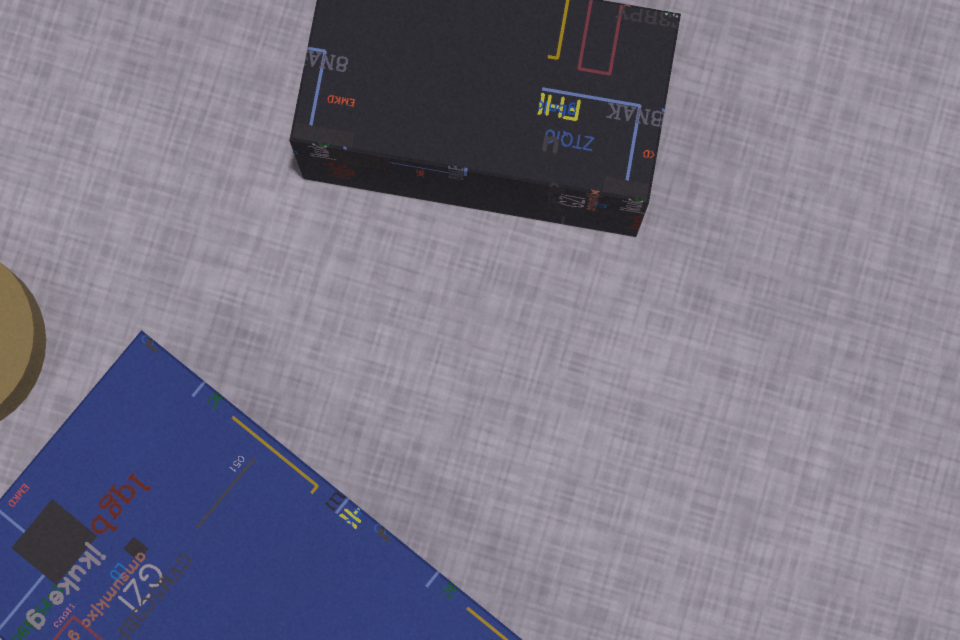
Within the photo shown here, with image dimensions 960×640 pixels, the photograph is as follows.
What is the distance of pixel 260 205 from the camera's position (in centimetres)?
66.5

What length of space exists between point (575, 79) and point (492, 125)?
0.027 metres

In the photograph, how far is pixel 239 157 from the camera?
66.7 centimetres

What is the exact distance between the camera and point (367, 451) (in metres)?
0.654

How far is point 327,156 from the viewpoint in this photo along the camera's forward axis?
2.058 ft

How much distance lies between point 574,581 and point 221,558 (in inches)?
4.18

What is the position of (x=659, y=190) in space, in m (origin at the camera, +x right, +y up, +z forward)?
(0.054, 0.039, 0.666)

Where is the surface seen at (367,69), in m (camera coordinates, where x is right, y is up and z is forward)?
(-0.031, 0.070, 0.618)

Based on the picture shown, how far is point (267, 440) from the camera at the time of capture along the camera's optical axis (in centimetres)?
61.6

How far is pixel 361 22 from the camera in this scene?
620 mm

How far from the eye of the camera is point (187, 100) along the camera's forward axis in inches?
26.37

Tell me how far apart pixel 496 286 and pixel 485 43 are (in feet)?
0.261

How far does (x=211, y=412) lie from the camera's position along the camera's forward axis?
2.024ft

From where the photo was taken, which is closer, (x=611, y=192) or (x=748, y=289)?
(x=611, y=192)

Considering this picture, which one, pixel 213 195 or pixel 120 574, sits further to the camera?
pixel 213 195

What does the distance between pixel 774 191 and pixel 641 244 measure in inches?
1.70
